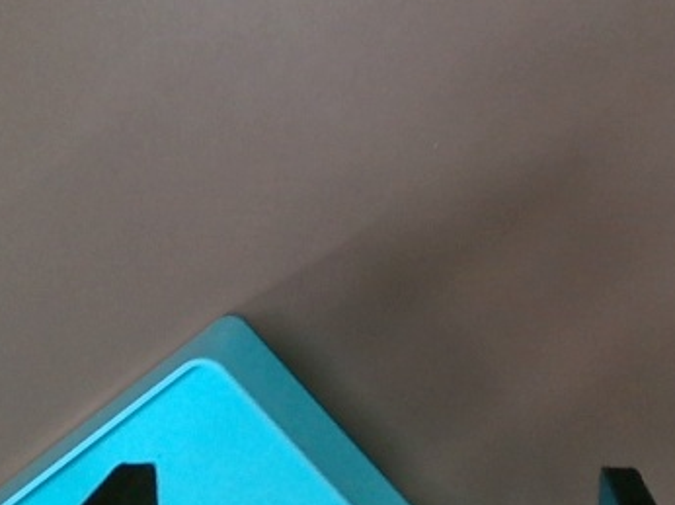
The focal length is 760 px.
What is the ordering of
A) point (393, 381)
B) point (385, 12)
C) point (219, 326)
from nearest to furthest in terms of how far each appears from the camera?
1. point (385, 12)
2. point (219, 326)
3. point (393, 381)

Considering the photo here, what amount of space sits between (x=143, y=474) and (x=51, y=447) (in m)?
0.43

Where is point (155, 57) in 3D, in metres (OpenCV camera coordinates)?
(-0.111, -0.120, 0.472)

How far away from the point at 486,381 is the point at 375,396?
0.08 meters

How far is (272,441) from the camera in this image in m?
0.54

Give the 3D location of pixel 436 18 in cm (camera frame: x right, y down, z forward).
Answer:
(6.2, -14.7, 46.2)

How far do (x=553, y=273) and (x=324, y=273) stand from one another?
154 millimetres

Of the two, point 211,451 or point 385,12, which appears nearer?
point 385,12

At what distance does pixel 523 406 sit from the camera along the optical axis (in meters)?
0.53

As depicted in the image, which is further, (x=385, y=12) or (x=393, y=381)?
(x=393, y=381)

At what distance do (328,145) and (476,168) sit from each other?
0.319 feet

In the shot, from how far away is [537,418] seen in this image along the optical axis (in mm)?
533

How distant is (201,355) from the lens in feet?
1.38

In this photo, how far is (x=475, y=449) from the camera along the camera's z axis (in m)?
0.54

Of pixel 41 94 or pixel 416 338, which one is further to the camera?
pixel 416 338

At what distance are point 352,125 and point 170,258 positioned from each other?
145 millimetres

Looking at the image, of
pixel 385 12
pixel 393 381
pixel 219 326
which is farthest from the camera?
pixel 393 381

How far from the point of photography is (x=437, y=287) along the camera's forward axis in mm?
508

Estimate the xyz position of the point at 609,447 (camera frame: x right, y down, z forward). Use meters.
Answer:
(0.197, 0.142, 0.538)

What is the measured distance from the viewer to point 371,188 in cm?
49.1

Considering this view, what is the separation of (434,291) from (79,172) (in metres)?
0.24

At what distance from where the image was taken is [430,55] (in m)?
0.47

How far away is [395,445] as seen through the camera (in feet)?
1.77
